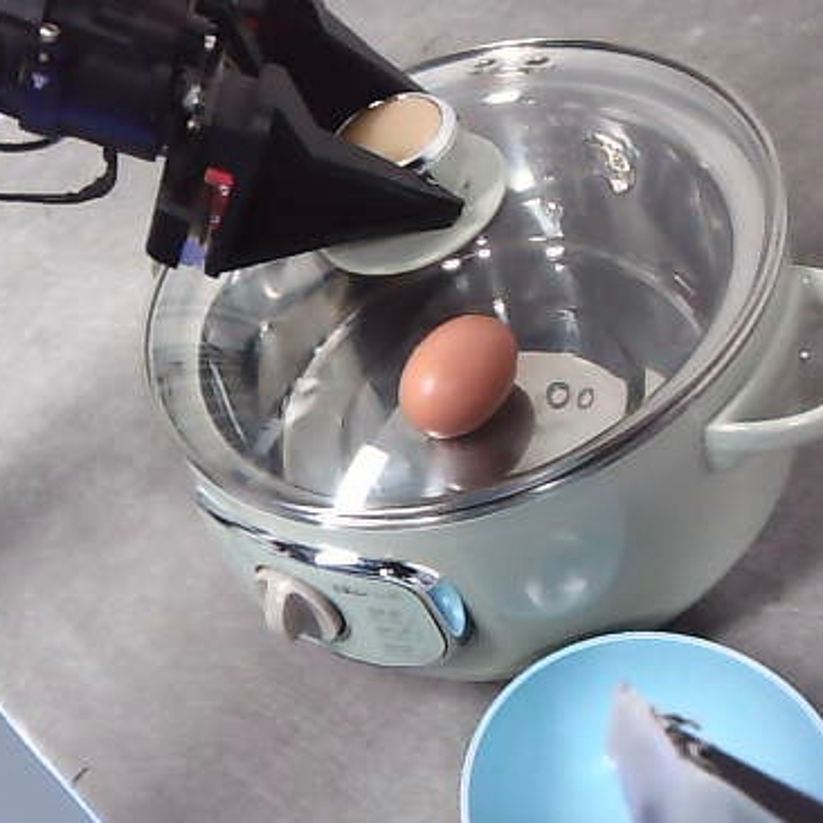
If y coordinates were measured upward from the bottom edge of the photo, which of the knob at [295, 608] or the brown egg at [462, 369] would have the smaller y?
The knob

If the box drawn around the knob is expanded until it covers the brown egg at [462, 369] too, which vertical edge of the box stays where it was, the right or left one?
Left

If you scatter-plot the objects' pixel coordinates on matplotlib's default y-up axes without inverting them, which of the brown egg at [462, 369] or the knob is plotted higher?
The knob

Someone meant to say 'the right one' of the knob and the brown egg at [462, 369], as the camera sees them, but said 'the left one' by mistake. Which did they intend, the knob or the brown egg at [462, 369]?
The brown egg

